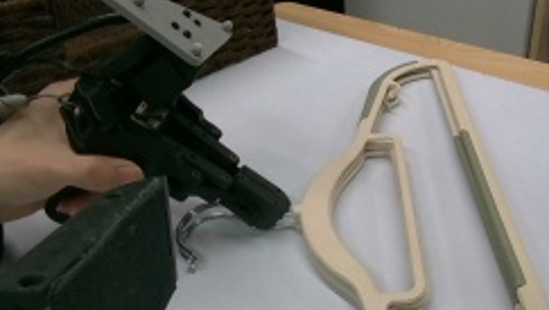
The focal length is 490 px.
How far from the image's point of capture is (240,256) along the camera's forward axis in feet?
1.021

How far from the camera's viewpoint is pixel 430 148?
37.1 centimetres

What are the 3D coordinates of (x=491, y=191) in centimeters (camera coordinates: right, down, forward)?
(14.5, 2.4, 31.2)

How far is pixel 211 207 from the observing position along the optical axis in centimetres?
35.4

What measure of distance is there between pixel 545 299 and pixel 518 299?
13 millimetres

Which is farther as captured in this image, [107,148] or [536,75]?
[536,75]

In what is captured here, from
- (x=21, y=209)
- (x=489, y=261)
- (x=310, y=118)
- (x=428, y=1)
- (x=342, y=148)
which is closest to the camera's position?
(x=489, y=261)

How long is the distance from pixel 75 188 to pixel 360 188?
7.14 inches

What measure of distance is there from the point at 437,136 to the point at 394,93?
7.6 cm

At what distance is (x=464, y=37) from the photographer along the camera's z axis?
61.91 inches

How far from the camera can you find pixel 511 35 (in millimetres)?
1462

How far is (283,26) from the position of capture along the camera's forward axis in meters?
0.631

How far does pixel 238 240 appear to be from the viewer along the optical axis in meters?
0.324

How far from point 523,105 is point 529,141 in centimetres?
5.5

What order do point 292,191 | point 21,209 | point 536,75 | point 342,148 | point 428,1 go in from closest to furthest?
point 21,209 < point 292,191 < point 342,148 < point 536,75 < point 428,1

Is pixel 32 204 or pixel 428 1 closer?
pixel 32 204

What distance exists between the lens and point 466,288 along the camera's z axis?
0.260 meters

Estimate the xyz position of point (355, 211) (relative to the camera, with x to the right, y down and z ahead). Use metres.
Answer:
(0.056, 0.038, 0.327)

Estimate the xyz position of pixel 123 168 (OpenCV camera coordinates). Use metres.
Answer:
(-0.081, 0.008, 0.282)

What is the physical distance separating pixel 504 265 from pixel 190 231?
201mm

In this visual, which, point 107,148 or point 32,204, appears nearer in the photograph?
point 107,148

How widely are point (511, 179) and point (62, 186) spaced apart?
0.930 feet

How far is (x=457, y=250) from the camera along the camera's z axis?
28.3cm
